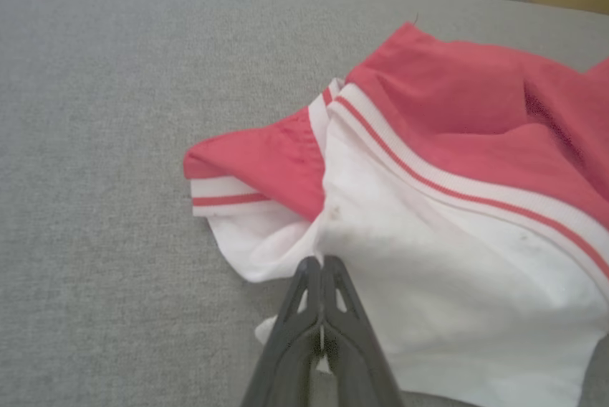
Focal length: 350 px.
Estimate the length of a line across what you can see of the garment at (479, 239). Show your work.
True span ~ 15.4 cm
Endpoints: (467, 402), (494, 46)
Span in the image = sqrt((494 - 467)**2 + (402 - 46)**2) = 357 px
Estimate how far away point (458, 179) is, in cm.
13.8
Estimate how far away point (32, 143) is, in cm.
16.4
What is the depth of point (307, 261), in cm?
9.8
